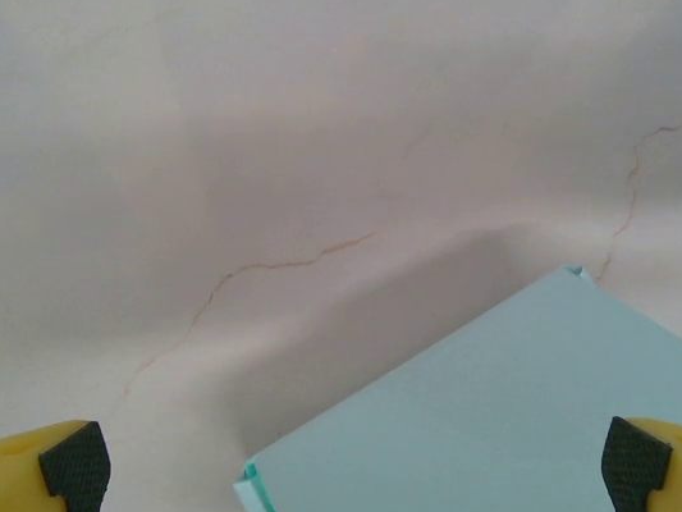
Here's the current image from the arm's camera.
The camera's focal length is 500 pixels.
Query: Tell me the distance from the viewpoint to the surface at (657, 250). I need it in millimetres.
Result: 259 millimetres
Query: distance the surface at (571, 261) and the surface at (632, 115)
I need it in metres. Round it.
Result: 0.10 metres
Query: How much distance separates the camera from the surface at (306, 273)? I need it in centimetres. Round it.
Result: 23 centimetres
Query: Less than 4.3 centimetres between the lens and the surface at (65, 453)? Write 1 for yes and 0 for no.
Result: 0
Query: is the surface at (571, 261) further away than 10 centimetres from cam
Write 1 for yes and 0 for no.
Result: 1
